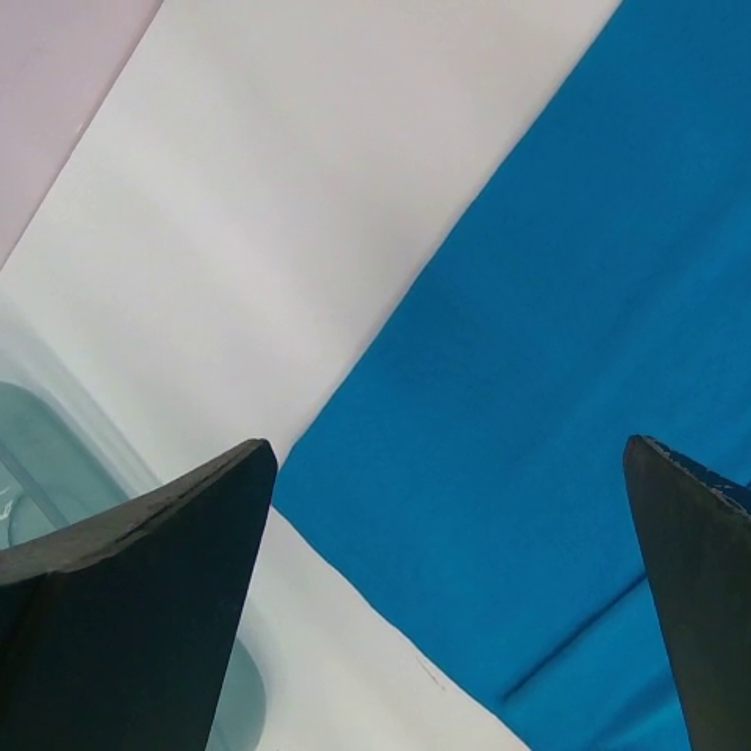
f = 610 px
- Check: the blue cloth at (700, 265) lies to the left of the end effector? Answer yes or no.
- no
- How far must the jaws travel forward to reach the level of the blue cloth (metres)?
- 0.129 meters
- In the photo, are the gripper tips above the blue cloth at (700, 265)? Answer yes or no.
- no
